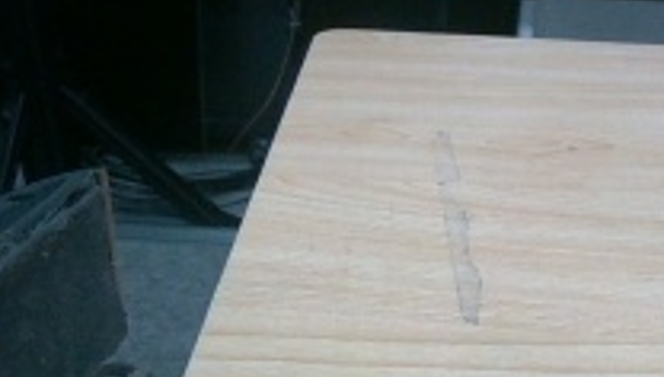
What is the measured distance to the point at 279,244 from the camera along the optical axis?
0.262 metres

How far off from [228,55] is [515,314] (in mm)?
1326

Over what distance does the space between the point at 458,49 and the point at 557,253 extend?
10.00 inches

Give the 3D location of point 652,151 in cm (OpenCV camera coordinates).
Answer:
(15.7, -1.8, 32.8)

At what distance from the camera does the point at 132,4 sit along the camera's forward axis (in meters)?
1.375

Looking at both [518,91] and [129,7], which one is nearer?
[518,91]

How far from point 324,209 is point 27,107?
76.0cm

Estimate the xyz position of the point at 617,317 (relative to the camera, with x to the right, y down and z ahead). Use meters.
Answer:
(0.093, 0.042, 0.220)

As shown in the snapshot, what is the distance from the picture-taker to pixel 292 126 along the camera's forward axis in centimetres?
35.4

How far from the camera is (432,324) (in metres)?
0.220

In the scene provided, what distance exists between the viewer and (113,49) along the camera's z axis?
1412mm

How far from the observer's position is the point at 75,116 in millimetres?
967

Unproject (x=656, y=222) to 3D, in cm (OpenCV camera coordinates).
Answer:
(13.1, 1.4, 27.1)

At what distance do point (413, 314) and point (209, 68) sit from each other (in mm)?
1330

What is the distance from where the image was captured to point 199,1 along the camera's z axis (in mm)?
1421

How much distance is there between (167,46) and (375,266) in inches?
49.64

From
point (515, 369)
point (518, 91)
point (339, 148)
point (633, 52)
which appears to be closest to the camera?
point (515, 369)

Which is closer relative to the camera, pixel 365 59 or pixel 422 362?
pixel 422 362

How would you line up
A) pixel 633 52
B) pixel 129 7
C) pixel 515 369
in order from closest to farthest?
pixel 515 369 → pixel 633 52 → pixel 129 7

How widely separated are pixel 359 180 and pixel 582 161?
10.7cm

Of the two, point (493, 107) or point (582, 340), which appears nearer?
point (582, 340)

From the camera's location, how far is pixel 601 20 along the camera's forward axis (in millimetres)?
1721

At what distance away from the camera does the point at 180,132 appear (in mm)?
1506
